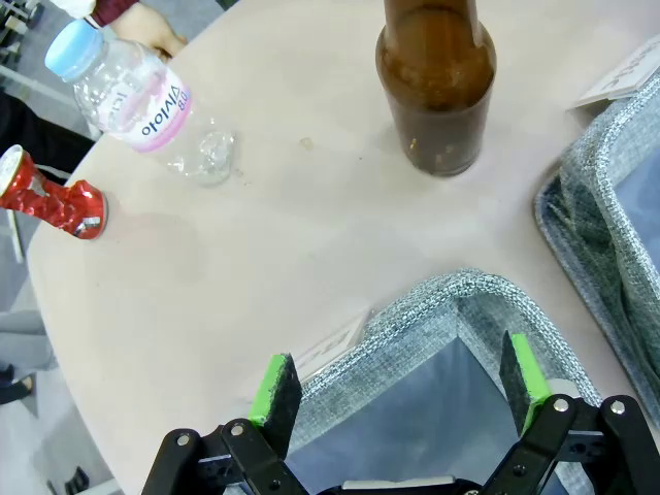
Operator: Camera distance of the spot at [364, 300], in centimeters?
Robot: 24.9 cm.
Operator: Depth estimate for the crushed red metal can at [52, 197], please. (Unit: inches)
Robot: 10.5 in.
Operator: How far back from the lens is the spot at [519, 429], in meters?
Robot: 0.103 m.
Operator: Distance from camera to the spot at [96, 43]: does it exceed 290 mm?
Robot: No.
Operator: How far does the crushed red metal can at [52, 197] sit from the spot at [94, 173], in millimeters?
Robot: 83 mm.
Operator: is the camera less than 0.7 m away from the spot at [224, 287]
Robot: Yes.
